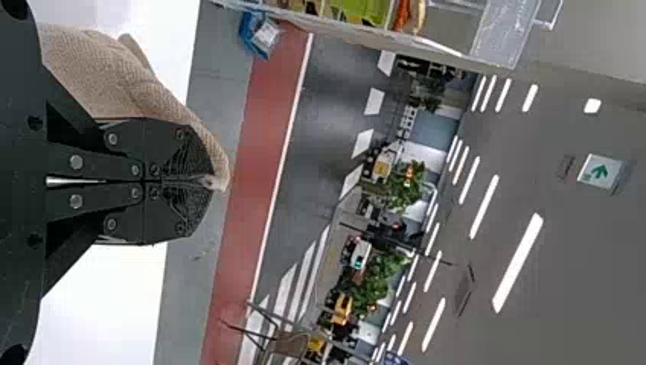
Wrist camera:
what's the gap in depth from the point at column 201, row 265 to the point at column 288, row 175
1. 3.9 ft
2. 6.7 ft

1.

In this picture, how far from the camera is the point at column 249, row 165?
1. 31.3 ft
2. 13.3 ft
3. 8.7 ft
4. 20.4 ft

3.

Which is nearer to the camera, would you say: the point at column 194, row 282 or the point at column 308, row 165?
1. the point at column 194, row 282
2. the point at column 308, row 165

1.

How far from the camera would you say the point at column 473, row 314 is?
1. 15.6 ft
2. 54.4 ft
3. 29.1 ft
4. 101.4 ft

1.

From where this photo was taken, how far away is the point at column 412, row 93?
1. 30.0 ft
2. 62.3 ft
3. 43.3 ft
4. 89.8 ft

3.

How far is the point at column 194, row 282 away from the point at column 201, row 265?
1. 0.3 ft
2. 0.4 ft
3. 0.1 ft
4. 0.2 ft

2.

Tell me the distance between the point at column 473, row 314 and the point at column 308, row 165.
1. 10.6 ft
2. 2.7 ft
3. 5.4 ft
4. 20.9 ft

1.

